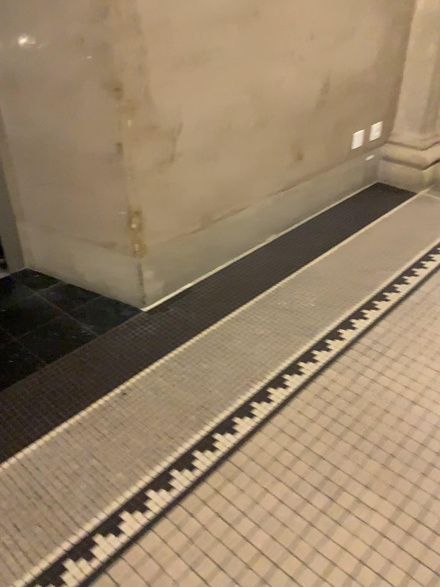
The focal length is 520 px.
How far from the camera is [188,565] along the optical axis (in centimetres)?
115

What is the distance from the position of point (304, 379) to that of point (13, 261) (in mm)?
1282

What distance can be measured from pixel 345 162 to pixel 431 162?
0.52 metres

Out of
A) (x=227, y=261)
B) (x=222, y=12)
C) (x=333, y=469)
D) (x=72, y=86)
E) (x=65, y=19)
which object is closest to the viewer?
(x=333, y=469)

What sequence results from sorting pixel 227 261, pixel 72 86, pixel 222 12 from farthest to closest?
1. pixel 227 261
2. pixel 222 12
3. pixel 72 86

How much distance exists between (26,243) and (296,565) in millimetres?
1550

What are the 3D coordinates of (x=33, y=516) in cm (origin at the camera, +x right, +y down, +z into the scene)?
(-44, 53, 124)

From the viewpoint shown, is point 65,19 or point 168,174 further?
point 168,174

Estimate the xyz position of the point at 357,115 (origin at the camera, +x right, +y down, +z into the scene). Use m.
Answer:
(0.70, -0.90, 2.62)

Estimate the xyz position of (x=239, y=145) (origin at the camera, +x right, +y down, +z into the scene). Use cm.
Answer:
(8, -57, 201)

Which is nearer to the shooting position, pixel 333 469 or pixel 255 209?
pixel 333 469

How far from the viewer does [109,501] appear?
128 centimetres

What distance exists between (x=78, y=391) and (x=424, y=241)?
65.2 inches

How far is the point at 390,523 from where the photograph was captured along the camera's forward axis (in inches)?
48.4

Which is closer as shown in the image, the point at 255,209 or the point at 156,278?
the point at 156,278

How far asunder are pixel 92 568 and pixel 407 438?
0.86 meters

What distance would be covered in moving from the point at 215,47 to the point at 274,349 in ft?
3.37

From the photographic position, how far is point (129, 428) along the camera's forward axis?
1.47 metres

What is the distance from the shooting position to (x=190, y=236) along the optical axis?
2.01m

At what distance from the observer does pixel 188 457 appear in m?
1.39

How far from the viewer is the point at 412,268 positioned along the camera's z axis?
7.12 ft

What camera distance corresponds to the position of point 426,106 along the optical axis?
282cm

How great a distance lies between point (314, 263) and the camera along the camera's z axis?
2207 mm
